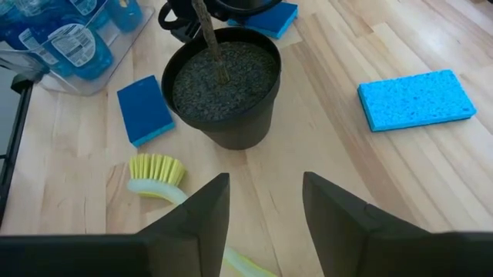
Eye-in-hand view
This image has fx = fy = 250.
(1) how far forward along the gripper's pointing direction is the blue sponge @ (424, 99) relative to the finger tips
(Unit: m)
Solution: Around 0.181 m forward.
(2) Which horizontal and vertical shift centers the end effector on the blue sponge @ (424, 99) in m?
Solution: The offset is 0.191 m right and 0.001 m up.
(3) Give the distance from the end effector fingertips to the plant pot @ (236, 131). (Unit: m)
Solution: About 0.142 m straight-line.
